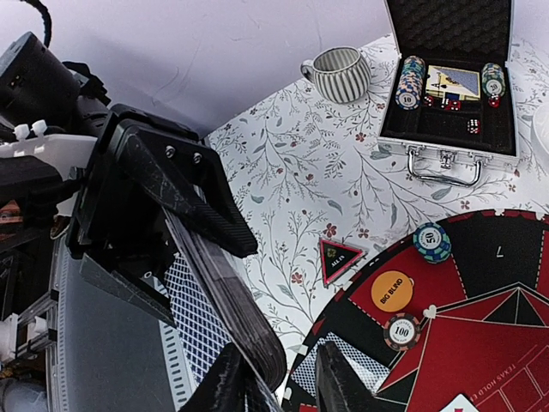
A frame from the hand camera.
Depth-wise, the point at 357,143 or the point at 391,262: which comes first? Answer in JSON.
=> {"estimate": "point at 391,262"}
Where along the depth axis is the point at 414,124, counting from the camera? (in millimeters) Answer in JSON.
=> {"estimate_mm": 391}
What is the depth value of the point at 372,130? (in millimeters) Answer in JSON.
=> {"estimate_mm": 437}
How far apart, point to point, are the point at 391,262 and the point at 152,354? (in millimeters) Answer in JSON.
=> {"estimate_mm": 383}
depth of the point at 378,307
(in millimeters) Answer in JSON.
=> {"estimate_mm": 304}
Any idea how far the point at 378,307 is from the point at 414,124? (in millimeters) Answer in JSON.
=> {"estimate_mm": 267}
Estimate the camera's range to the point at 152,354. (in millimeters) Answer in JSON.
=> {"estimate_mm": 396}
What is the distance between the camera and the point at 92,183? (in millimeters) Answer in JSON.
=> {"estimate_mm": 137}
